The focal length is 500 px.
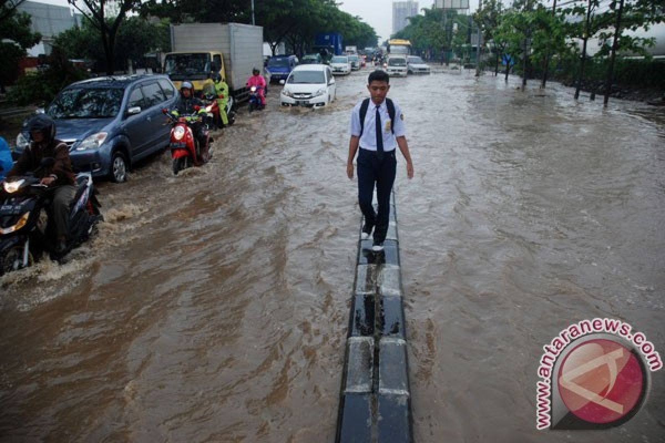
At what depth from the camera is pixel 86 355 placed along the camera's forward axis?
12.6 feet

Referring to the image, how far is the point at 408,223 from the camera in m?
6.75

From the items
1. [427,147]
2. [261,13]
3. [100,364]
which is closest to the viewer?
[100,364]

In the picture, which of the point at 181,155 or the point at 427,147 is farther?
the point at 427,147

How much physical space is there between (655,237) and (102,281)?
6333 millimetres

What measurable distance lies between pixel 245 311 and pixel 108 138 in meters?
5.38

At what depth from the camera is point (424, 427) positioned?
9.95 ft

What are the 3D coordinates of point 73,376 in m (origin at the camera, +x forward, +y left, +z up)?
(3.61, 1.87, -1.12)

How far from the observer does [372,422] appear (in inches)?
114

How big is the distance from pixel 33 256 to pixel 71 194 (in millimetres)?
775

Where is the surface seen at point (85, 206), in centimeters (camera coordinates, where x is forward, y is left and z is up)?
(602, 298, 18)

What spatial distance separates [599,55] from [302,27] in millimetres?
33340

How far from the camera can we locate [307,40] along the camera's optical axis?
5684 centimetres

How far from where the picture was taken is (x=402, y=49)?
42.2m

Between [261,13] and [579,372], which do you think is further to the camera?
[261,13]

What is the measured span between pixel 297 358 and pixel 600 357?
6.87 feet

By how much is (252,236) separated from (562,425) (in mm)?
4223

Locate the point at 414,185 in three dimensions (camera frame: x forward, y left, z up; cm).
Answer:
(866, -142, 62)

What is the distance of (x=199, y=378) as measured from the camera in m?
3.54

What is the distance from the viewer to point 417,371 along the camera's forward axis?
141 inches

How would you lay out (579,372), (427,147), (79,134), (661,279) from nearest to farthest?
(579,372) < (661,279) < (79,134) < (427,147)

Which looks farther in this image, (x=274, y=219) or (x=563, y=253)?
(x=274, y=219)

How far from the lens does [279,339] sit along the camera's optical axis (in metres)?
4.00
